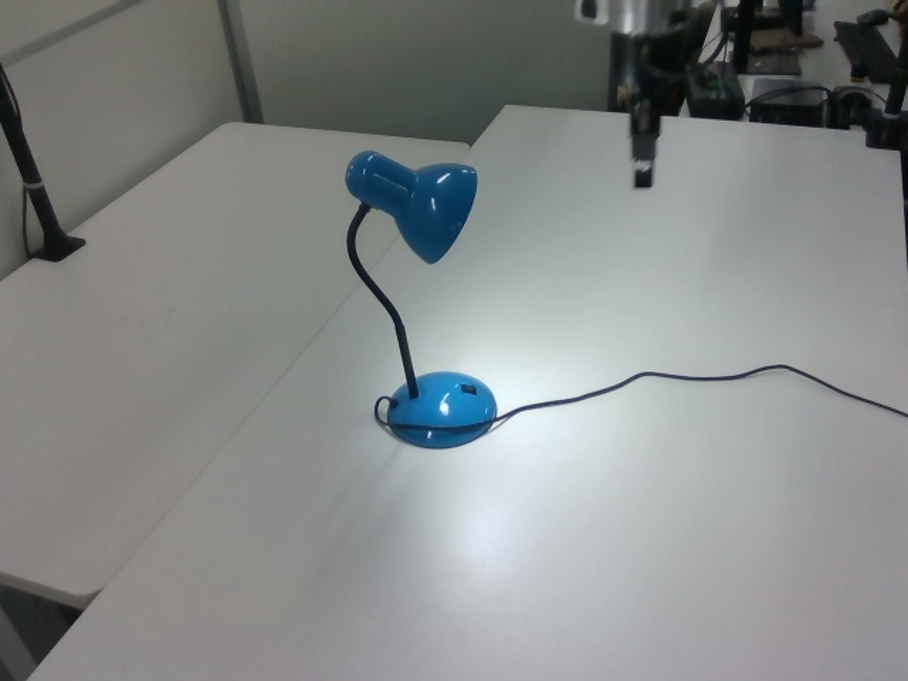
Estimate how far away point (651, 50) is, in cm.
90.5
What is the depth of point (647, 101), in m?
0.933
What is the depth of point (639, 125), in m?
0.926
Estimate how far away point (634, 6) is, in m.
0.880
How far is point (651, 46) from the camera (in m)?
0.903
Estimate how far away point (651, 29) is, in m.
0.886
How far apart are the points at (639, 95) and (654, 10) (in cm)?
8.9
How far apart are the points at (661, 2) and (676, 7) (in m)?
0.018
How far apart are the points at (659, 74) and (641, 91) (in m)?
0.024
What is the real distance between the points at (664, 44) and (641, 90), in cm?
5.1
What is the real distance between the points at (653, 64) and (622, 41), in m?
0.042
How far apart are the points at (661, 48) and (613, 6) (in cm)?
6.7
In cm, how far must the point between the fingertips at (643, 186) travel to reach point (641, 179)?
1.8
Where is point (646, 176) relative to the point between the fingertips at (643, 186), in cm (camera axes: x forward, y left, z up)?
-2.2, 0.2, 0.8
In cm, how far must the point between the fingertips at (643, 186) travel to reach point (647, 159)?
4.3
